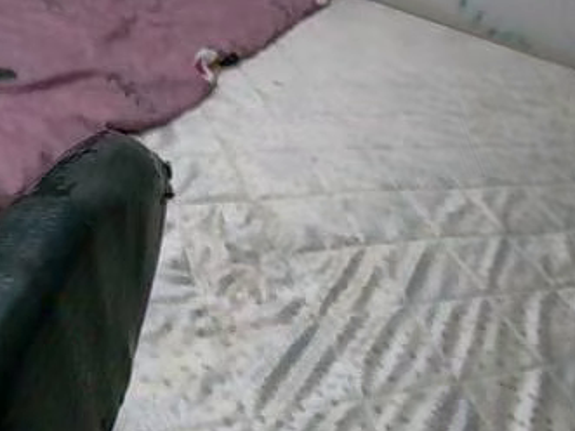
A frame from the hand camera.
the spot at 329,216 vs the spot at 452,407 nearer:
the spot at 452,407
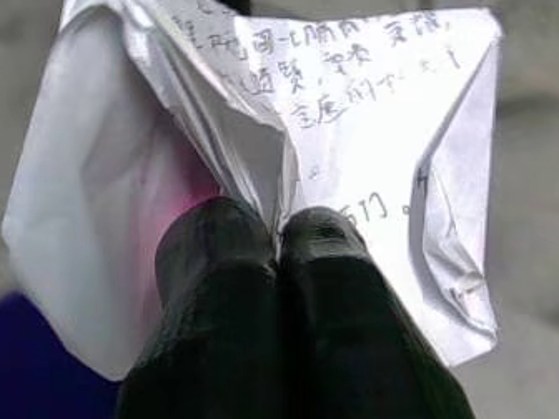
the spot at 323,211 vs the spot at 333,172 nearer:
the spot at 323,211
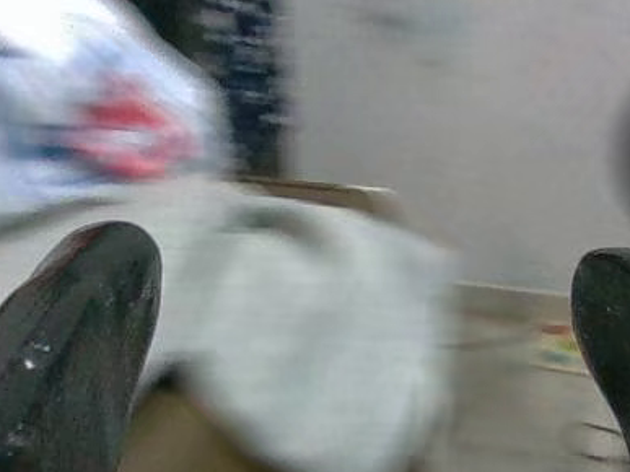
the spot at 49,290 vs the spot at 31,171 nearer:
the spot at 49,290
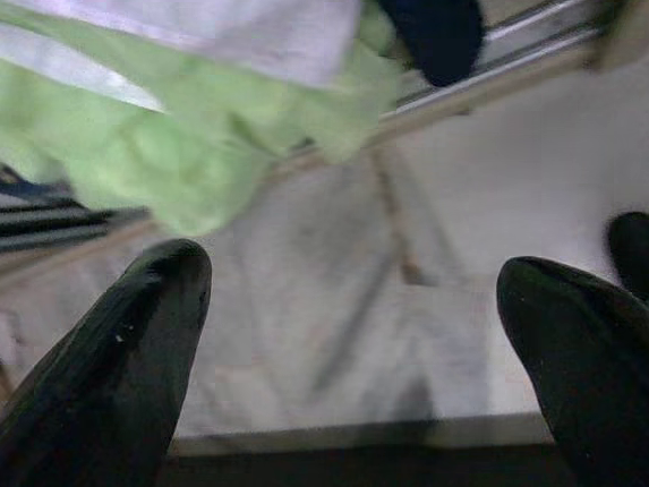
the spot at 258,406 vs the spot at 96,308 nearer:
the spot at 96,308
